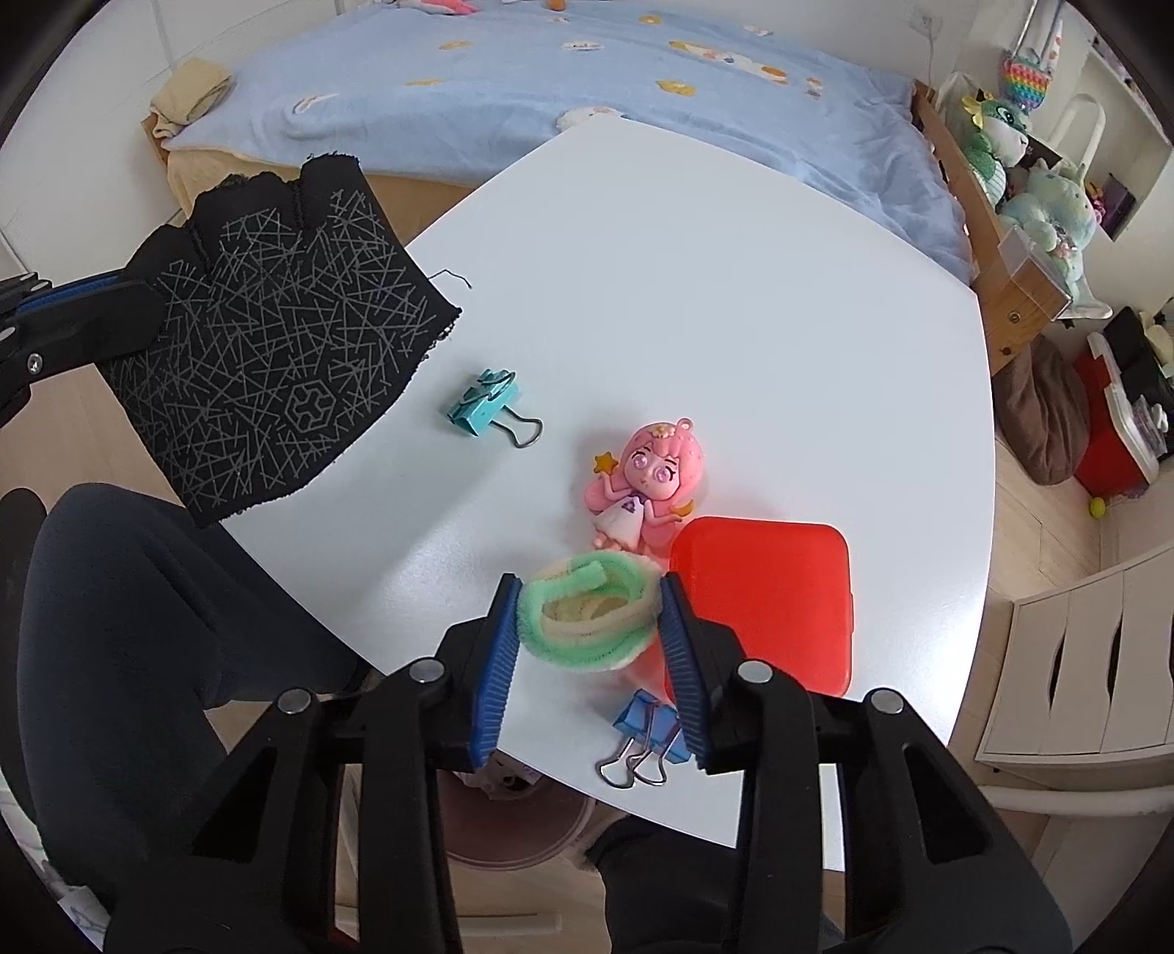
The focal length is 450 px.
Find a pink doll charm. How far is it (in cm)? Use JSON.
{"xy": [654, 478], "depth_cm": 14.3}
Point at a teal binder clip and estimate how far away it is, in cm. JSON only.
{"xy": [485, 404], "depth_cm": 16.0}
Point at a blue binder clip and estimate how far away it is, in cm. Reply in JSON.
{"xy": [646, 734], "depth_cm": 12.3}
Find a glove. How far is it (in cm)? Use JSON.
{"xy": [272, 375], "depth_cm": 9.3}
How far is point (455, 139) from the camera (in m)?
0.398
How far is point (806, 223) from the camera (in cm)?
23.5
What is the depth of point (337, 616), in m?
0.137
